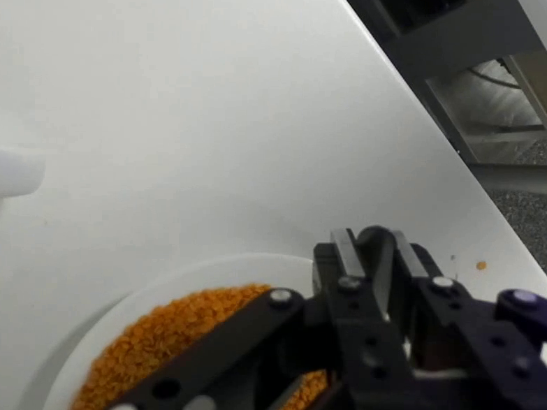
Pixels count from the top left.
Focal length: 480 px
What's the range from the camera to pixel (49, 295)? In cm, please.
21.5 centimeters

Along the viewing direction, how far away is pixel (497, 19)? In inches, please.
21.7 inches

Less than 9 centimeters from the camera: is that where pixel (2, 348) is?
no

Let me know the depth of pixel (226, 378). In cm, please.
9.5 centimeters

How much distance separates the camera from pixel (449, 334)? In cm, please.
10.5 centimeters

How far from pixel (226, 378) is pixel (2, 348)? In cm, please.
16.4 centimeters

